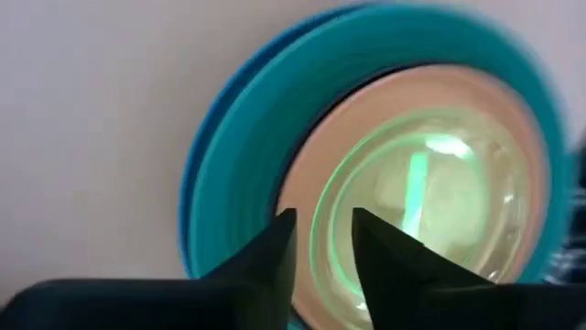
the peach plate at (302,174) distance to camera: 16.9 centimeters
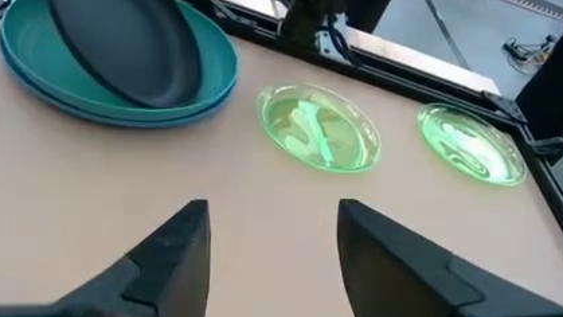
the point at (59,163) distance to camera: 35.6 centimeters
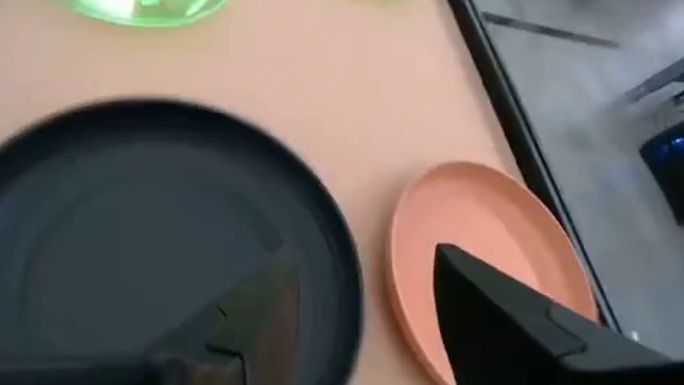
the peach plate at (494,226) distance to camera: 36.0 centimeters
